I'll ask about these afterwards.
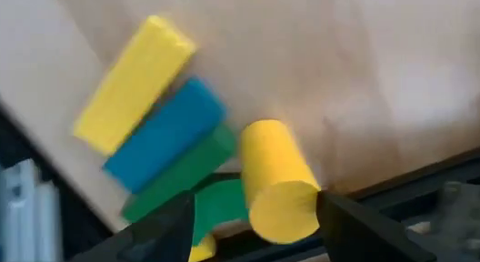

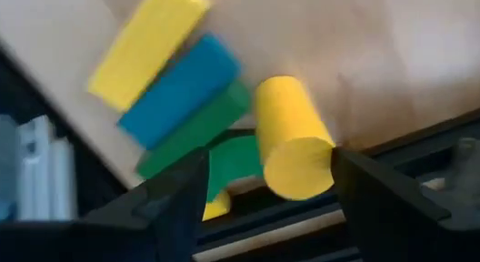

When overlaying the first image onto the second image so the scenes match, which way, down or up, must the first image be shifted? up
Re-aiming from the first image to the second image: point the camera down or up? down
